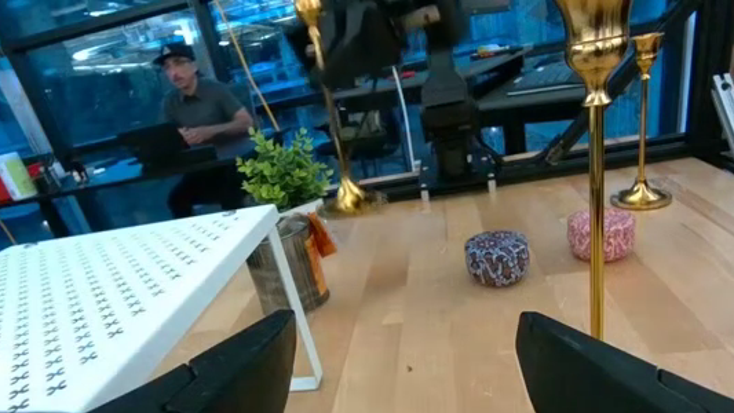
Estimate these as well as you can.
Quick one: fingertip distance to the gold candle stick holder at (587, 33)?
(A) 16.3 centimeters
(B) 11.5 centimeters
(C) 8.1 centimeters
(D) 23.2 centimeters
(A) 16.3 centimeters
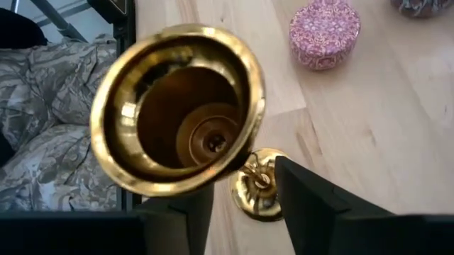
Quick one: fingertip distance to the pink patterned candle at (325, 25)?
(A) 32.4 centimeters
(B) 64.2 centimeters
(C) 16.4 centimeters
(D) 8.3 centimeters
(C) 16.4 centimeters
